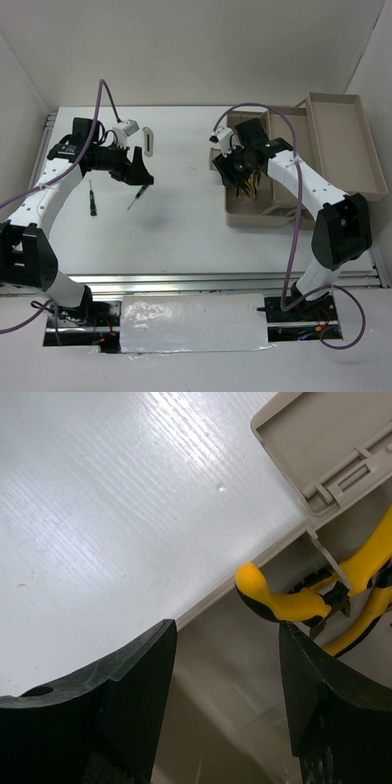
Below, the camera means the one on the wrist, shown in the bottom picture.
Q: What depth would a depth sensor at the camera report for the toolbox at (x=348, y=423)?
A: 15cm.
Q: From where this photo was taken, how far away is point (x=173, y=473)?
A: 26cm.
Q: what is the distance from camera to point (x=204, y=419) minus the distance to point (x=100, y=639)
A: -6cm.
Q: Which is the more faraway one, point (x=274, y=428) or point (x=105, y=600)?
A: Point (x=105, y=600).
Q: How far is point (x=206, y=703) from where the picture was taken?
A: 30cm.
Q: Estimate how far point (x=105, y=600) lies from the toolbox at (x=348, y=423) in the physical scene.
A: 22cm.
